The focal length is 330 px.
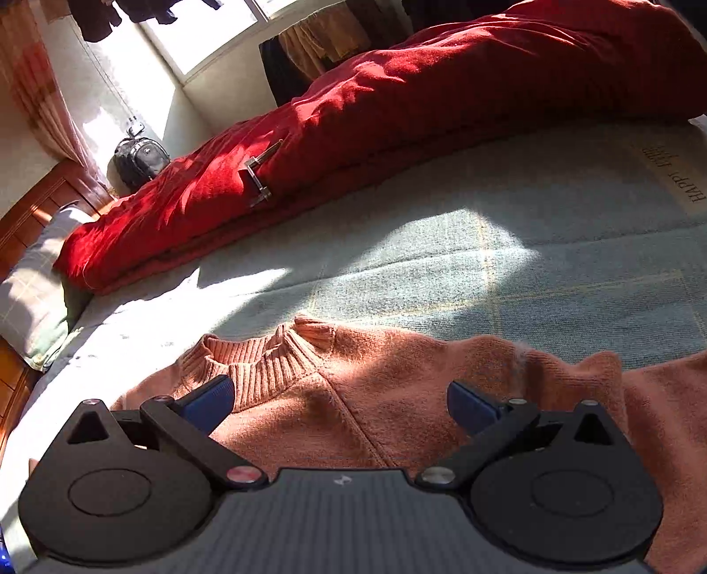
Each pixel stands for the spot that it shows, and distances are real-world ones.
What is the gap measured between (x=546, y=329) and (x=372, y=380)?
11.8 cm

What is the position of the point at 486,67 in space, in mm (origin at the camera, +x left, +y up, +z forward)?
(-168, 277, 285)

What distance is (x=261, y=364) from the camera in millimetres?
265

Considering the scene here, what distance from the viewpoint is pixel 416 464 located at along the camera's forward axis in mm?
155

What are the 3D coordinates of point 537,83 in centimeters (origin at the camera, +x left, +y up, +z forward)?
(-23.0, 26.2, 27.3)

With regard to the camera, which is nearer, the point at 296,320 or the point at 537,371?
the point at 537,371

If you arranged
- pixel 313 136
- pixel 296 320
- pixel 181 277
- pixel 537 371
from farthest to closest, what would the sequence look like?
pixel 181 277
pixel 313 136
pixel 296 320
pixel 537 371

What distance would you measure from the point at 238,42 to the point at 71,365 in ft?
6.929

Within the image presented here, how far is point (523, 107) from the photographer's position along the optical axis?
306 millimetres

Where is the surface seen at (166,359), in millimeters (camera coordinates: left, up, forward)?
(233, -74, 387)

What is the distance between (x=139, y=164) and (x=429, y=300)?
5.908 ft

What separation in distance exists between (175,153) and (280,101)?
0.921 meters

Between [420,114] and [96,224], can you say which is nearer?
[420,114]

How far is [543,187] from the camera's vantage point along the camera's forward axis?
26.2cm

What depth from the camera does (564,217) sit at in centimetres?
22.9

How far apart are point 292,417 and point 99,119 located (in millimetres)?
2084

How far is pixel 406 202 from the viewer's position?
1.136 ft

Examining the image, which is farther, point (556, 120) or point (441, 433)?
point (556, 120)

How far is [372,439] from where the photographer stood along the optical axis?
17.8 centimetres

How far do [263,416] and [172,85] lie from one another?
2.626 metres

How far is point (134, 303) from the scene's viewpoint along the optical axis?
623 mm

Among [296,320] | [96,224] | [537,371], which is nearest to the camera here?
[537,371]

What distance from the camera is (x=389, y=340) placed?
222 mm
